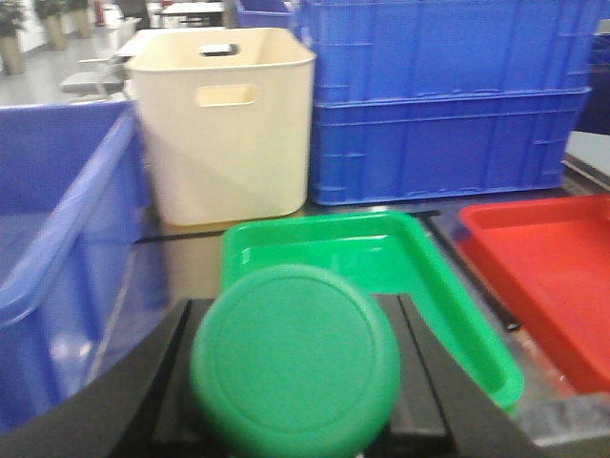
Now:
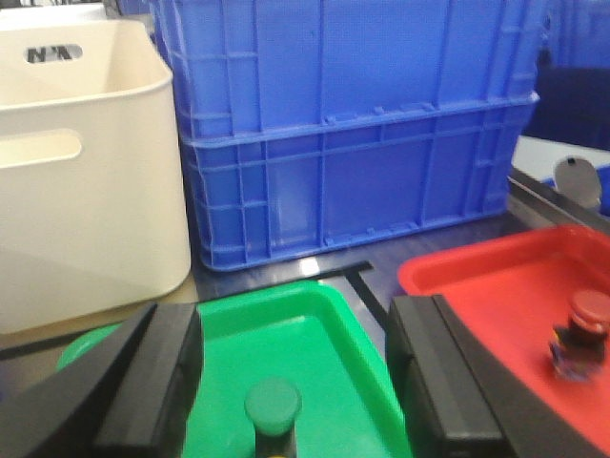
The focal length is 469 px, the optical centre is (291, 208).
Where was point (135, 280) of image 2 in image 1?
[269, 199]
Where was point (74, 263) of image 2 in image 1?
[234, 179]
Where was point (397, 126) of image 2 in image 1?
[470, 105]
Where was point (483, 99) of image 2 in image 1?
[541, 89]
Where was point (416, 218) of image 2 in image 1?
[481, 183]
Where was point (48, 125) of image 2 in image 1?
[238, 80]
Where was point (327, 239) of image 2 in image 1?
[407, 192]
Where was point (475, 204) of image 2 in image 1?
[532, 177]
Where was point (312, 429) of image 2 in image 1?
[389, 291]
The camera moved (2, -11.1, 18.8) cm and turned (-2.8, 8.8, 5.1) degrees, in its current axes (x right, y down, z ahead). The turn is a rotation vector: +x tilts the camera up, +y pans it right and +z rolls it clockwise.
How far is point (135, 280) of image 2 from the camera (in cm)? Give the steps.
Match in image 1: (269, 199)
Lens distortion: small
With the camera's turn undone = (269, 199) rotated by (2.8, -8.8, -5.1) degrees = (194, 181)
Shift in y = 181 - 280 = -99 px
Pixels from centre = 181 - 208 = -27 px
Depth = (focal length * move down - pixels from centre * move ahead) / shift = (469 * (-11.1) - (-27) * 18.8) / (-99) = (-5205.9 - (-507.6)) / (-99) = -4698.3 / (-99) = 47.5 cm
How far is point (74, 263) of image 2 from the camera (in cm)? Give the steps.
Match in image 1: (234, 179)
Lens distortion: small
With the camera's turn undone = (234, 179) rotated by (2.8, -8.8, -5.1) degrees = (155, 163)
Shift in y = 163 - 263 = -100 px
Pixels from centre = 163 - 208 = -45 px
Depth = (focal length * move down - pixels from centre * move ahead) / shift = (469 * (-11.1) - (-45) * 18.8) / (-100) = (-5205.9 - (-846)) / (-100) = -4359.9 / (-100) = 43.6 cm
